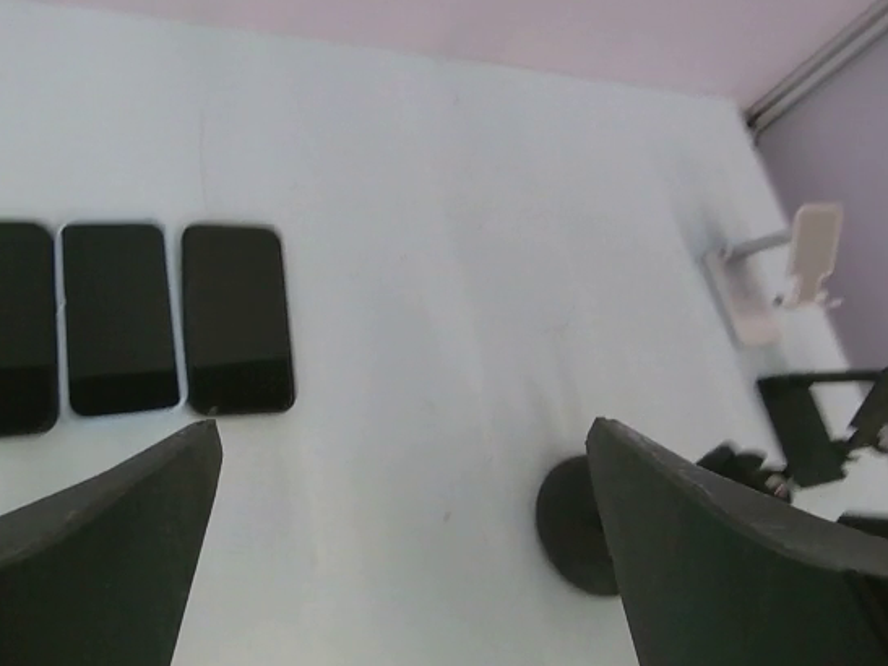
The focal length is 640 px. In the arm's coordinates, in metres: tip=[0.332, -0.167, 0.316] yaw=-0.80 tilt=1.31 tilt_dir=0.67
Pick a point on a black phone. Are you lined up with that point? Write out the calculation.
Black phone: pixel (120, 353)
Spot straight below the gripper: (246, 553)
Error right in the picture ≈ -0.095 m
Error up in the picture ≈ 0.123 m
Picture right, in the arm's axes = (cos(yaw), sin(yaw)) = (cos(-0.80), sin(-0.80)) = (0.697, -0.717)
Picture up, in the arm's axes = (-sin(yaw), cos(yaw)) = (0.717, 0.697)
Move = error right * picture right + error up * picture up = -0.095 * (0.697, -0.717) + 0.123 * (0.717, 0.697) = (0.022, 0.154) m
Goal = tip + move = (0.332, -0.167) + (0.022, 0.154) = (0.354, -0.013) m
Length of the move = sqrt(0.022^2 + 0.154^2) = 0.156 m
Lined up (within 0.02 m)? 0.156 >= 0.02, so no
